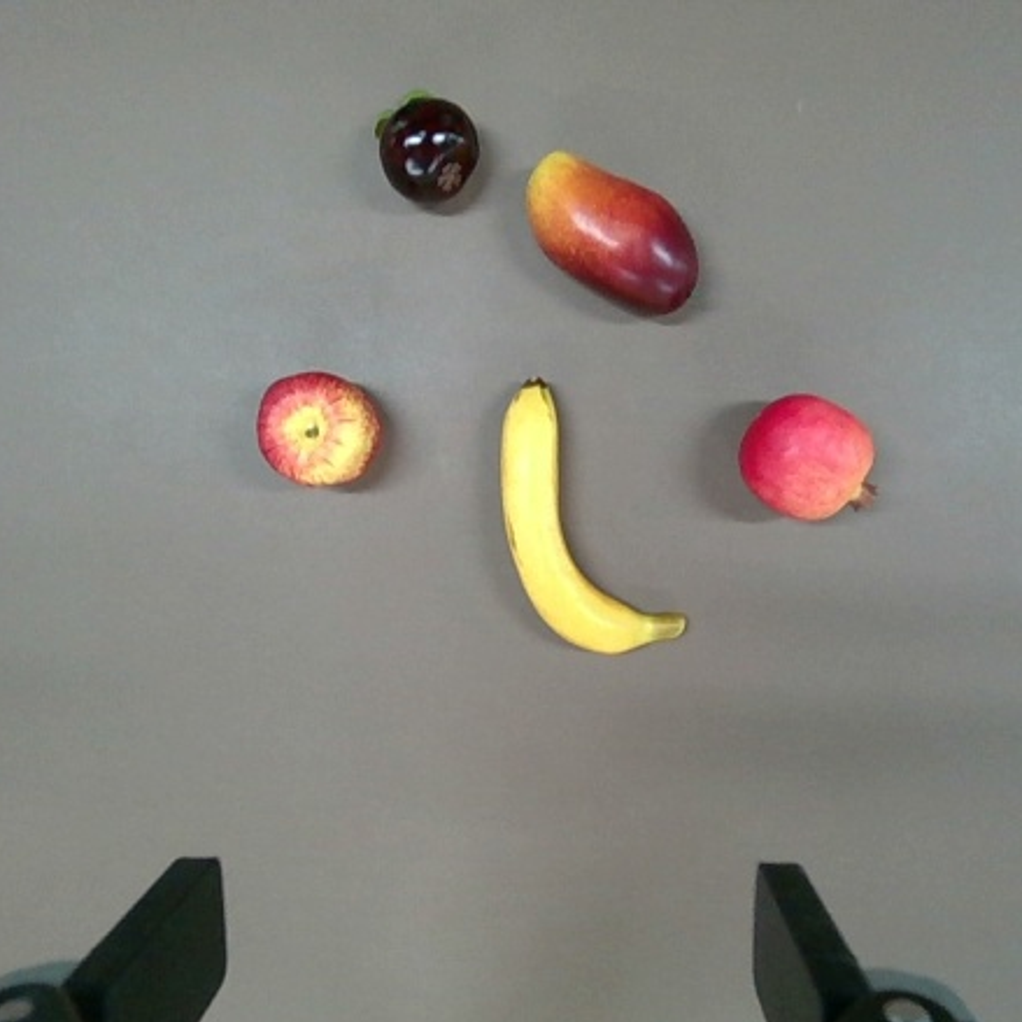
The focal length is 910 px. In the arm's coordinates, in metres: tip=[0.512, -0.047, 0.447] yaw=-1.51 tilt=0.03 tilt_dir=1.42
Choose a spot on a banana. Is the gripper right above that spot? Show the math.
Banana: at (592, 618)
Spot straight below the gripper: (550, 612)
Offset right in the image ≈ 0.027 m
Offset up in the image ≈ -0.005 m
Image right, in the arm's axes = (cos(yaw), sin(yaw)) = (cos(-1.51), sin(-1.51)) = (0.061, -0.998)
Image up, in the arm's axes = (-sin(yaw), cos(yaw)) = (0.998, 0.061)
Move = offset right × image right + offset up × image up = 0.027 × (0.061, -0.998) + (-0.005) × (0.998, 0.061) = (-0.003, -0.027) m
Target = tip + move = (0.512, -0.047) + (-0.003, -0.027) = (0.509, -0.074) m
Length of the move = √((-0.003)² + (-0.027)²) = 0.027 m
Lined up (within 0.02 m)? 0.027 ≥ 0.02, so no
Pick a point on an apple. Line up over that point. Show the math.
Apple: at (317, 417)
Spot straight below the gripper: (550, 612)
Offset right in the image ≈ -0.137 m
Offset up in the image ≈ 0.124 m
Image right, in the arm's axes = (cos(yaw), sin(yaw)) = (cos(-1.51), sin(-1.51)) = (0.061, -0.998)
Image up, in the arm's axes = (-sin(yaw), cos(yaw)) = (0.998, 0.061)
Move = offset right × image right + offset up × image up = -0.137 × (0.061, -0.998) + 0.124 × (0.998, 0.061) = (0.115, 0.144) m
Target = tip + move = (0.512, -0.047) + (0.115, 0.144) = (0.627, 0.097) m
Length of the move = √(0.115² + 0.144²) = 0.184 m
Lined up before moving (within 0.02 m)? 0.184 ≥ 0.02, so no
